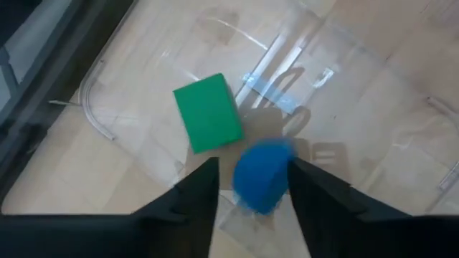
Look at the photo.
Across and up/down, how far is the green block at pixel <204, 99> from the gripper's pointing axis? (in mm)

You'd move 24 mm left and 29 mm up.

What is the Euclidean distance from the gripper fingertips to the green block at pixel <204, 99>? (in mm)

Looks like 46 mm.

